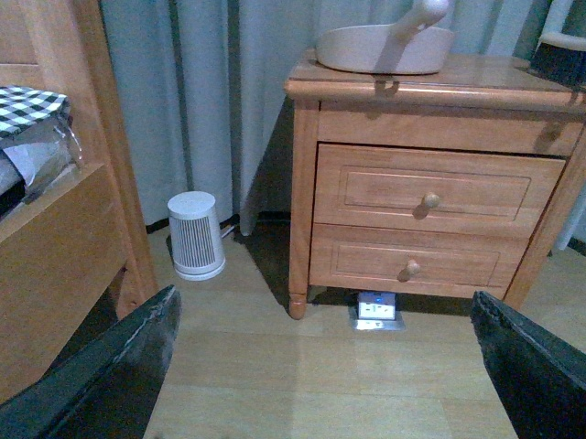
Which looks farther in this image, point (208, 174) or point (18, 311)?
point (208, 174)

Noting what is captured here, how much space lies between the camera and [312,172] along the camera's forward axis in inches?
23.98

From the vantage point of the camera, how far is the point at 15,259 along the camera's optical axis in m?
0.353

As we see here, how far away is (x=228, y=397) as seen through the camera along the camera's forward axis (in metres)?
0.653

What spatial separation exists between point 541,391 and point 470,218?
2.029ft

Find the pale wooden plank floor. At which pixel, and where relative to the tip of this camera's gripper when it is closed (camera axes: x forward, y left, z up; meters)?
(302, 367), offset (0.604, -0.010, -0.255)

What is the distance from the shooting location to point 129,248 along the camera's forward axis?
576 mm

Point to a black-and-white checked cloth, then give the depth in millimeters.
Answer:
(32, 102), 426 millimeters

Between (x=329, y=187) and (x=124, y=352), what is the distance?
22.38 inches

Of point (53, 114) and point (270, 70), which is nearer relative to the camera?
point (53, 114)

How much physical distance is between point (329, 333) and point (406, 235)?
0.884 ft

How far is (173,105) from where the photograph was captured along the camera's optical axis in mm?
909

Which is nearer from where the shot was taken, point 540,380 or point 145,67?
point 540,380

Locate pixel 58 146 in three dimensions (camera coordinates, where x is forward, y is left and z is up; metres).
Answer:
(0.441, 0.285, 0.095)

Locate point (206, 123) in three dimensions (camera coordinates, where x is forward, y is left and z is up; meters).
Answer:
(0.883, 0.208, 0.244)

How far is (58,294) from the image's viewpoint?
0.415m

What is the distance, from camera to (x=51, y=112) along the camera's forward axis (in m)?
0.420

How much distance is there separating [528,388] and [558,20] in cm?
79.0

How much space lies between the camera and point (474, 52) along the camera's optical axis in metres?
0.821
